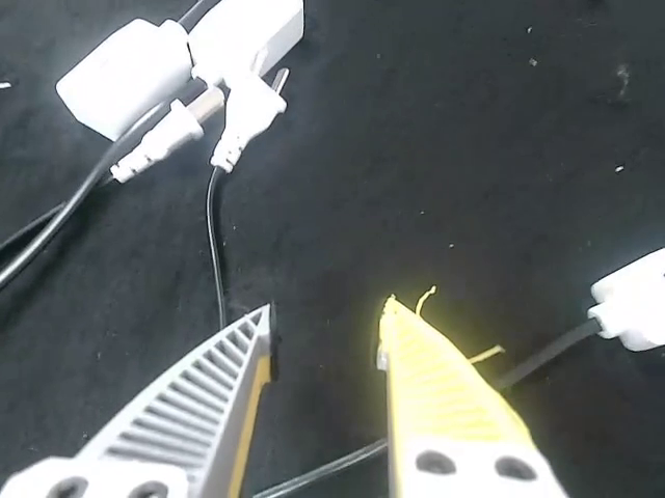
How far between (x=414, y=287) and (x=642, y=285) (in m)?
0.075

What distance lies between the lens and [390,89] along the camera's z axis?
0.212 m

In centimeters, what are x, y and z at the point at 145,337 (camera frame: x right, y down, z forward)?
(-6.1, 3.3, 16.5)

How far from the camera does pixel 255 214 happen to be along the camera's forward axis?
0.185 meters

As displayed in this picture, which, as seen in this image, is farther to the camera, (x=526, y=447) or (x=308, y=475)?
(x=308, y=475)

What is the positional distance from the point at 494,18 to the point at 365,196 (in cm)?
12.1

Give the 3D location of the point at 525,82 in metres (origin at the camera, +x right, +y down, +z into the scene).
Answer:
(0.093, -0.074, 0.216)

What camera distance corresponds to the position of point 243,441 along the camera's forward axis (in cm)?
10.1

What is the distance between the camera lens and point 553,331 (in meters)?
0.169

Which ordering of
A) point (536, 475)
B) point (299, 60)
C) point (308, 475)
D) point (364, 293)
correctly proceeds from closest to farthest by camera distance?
point (536, 475) → point (308, 475) → point (364, 293) → point (299, 60)

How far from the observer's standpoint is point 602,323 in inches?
6.45

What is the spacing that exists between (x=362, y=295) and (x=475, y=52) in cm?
13.3

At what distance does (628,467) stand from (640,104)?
0.509 ft

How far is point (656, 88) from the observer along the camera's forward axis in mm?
217

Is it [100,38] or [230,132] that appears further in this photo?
[100,38]

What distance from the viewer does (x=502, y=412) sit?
8.3 cm

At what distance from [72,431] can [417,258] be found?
131 mm

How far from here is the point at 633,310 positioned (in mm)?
158

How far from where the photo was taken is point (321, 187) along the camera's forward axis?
0.191 meters

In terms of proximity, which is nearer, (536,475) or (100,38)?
(536,475)

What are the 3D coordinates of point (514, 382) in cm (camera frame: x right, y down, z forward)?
(6.6, 4.7, 16.2)

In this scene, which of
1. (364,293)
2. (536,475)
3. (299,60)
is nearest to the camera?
(536,475)

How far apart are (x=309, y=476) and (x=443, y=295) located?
7.7cm
